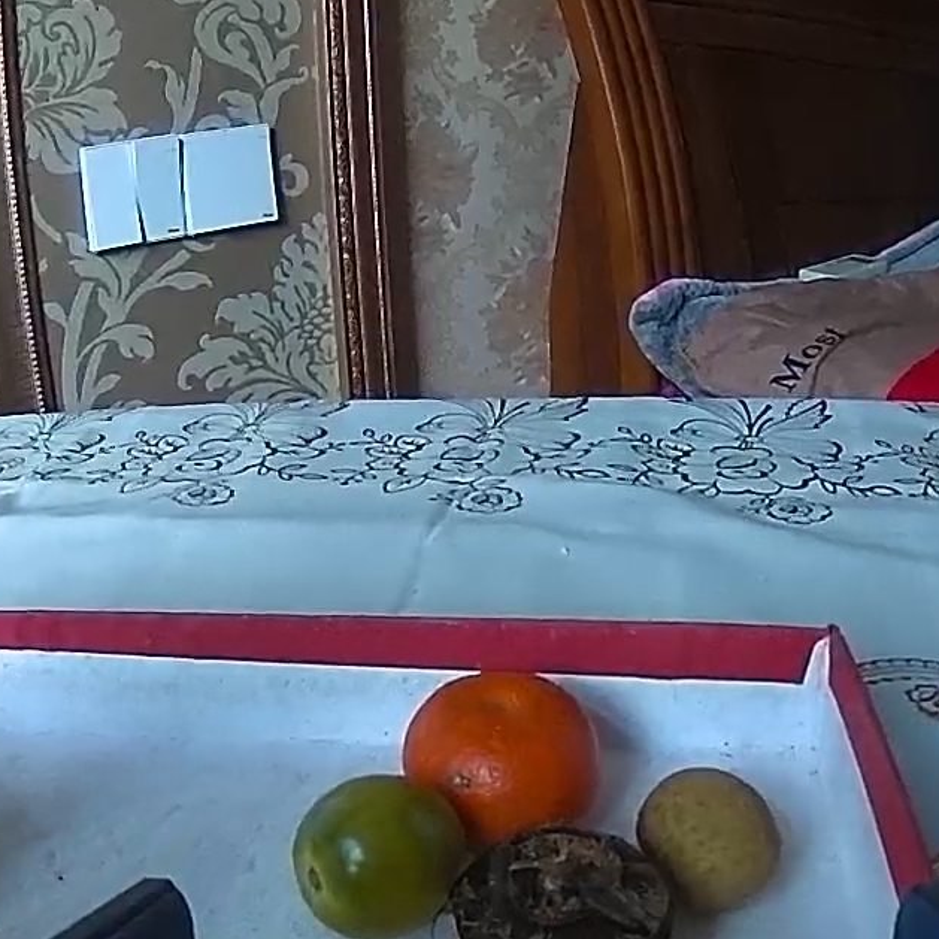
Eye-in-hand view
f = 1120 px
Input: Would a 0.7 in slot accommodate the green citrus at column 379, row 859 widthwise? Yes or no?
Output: no
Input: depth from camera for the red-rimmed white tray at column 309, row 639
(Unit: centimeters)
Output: 28 cm
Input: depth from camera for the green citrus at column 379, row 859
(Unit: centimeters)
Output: 21 cm
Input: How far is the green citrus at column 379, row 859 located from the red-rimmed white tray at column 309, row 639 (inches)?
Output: 3 in
